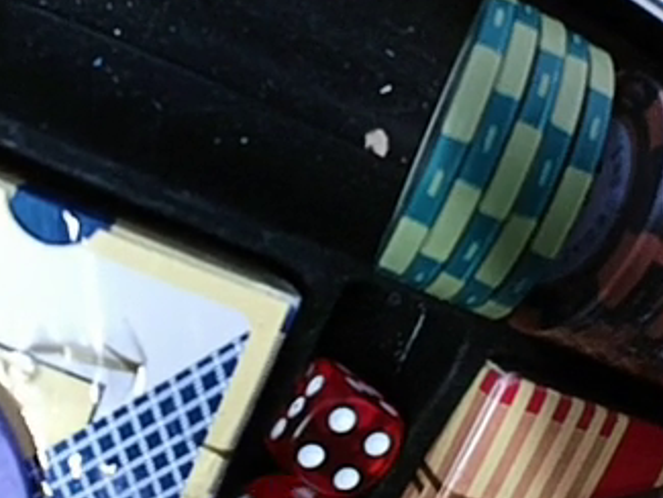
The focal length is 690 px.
Input: Work out how far the card box at pixel <168, 415> is from the red dice at pixel <331, 431>.
Output: 2.4 cm.
Input: From where this photo was taken, how far away is the card box at pixel <168, 415>?
Output: 8.4 cm.
Input: distance camera the red dice at pixel <331, 431>
Output: 9.5 cm.
Input: What distance separates the spot at <633, 215> from the camera?
Output: 7.6 cm.
Input: Between the spot at <288, 29> and the spot at <392, 227>, which is at greater depth?
Output: The spot at <288, 29>.
